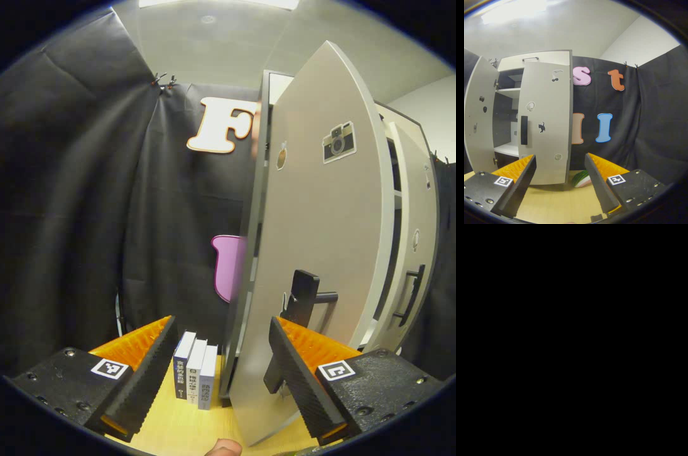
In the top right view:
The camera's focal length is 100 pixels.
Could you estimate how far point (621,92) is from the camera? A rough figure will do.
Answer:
991mm
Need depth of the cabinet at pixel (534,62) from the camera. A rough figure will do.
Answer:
486mm
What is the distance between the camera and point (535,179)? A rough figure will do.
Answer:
437mm
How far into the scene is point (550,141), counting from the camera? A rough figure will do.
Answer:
472mm
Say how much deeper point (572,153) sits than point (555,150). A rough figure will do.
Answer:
417mm
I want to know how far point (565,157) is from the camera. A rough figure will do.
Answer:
480mm
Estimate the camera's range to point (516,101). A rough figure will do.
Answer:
762mm
